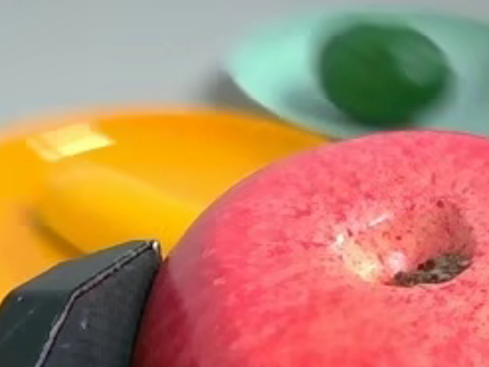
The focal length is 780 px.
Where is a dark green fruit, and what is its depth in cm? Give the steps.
Position in the image: (385, 74)
Endpoints: (319, 74), (452, 74)
Apparent size = 452 - 319 = 133 px
Actual size ≈ 6.7 cm
Depth = focal length * actual size / apparent size = 780 * 6.7 / 133 = 39.3 cm
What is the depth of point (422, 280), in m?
0.087
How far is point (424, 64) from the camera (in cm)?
38.8
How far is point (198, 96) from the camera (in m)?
0.429
